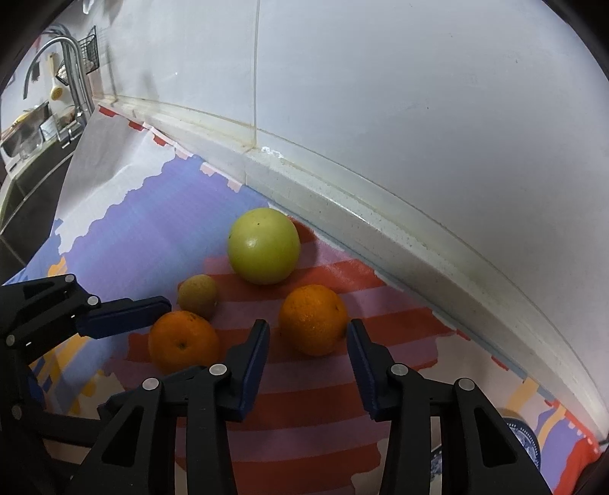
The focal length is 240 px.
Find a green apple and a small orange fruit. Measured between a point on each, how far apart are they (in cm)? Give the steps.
Green apple: at (263, 238), depth: about 13.1 cm
Small orange fruit: at (314, 318), depth: about 11.6 cm
Offset in the image plane: about 5.1 cm
Depth offset = 13.1 - 11.6 = 1.5 cm
Distance = sqrt(offset in the image plane^2 + depth offset^2) = sqrt(5.1^2 + 1.5^2) = 5.3 cm
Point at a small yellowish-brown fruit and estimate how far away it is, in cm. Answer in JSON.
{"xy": [197, 293], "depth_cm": 12.6}
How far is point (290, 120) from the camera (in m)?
0.141
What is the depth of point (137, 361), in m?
0.116
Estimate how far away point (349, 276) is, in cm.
16.2
